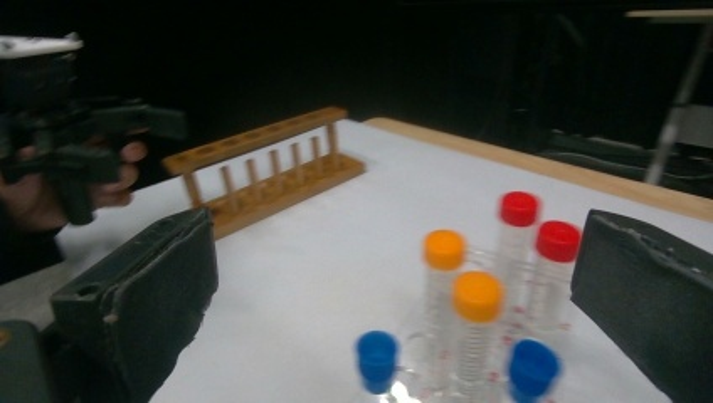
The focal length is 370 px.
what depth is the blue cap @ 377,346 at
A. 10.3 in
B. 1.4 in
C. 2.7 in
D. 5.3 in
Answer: D.
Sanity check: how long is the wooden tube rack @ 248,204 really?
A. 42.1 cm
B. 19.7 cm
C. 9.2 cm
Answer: B.
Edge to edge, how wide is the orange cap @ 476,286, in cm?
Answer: 1.8 cm
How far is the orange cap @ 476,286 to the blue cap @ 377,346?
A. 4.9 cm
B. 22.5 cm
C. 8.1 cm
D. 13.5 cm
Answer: A.
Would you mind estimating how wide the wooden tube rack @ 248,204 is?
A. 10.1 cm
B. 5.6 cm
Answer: A.
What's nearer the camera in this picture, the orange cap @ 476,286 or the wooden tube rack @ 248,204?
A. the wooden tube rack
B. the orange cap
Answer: B.
